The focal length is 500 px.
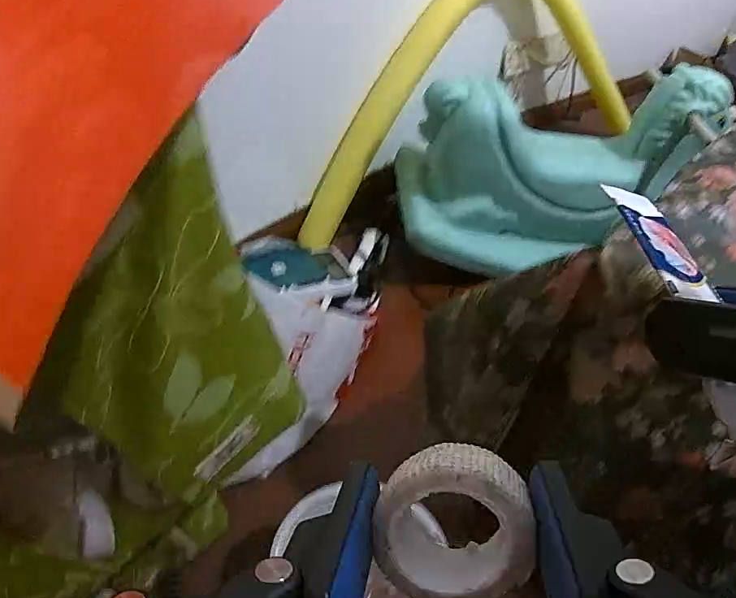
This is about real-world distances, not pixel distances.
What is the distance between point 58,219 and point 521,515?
0.133 meters

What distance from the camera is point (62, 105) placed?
0.339ft

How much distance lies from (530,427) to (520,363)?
143mm

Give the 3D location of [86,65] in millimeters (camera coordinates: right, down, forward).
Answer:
(-78, -63, 108)

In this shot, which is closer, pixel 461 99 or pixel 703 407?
pixel 703 407

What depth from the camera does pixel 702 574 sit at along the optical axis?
12.54 inches

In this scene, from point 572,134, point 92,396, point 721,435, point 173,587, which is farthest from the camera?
point 572,134

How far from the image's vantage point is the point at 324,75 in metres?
0.751

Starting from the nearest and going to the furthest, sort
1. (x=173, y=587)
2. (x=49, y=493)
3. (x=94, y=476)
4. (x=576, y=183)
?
(x=49, y=493) < (x=94, y=476) < (x=173, y=587) < (x=576, y=183)

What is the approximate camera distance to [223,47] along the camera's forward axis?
6.78 inches

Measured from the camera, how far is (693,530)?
31.8 cm

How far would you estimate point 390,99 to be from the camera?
0.813 metres

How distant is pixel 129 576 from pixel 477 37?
1.067 metres

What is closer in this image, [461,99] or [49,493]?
[49,493]

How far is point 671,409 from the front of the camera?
1.018ft

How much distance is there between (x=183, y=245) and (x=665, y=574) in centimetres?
22.7

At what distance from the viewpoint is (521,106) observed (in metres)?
1.123

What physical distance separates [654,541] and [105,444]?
466 millimetres

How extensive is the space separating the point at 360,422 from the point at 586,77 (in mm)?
907

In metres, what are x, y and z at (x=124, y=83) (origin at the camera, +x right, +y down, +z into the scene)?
(-0.074, -0.064, 0.125)

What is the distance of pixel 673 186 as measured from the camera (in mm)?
407

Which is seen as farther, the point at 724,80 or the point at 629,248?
the point at 724,80

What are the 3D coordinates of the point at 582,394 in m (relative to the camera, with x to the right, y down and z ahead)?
(0.169, 0.074, 0.363)
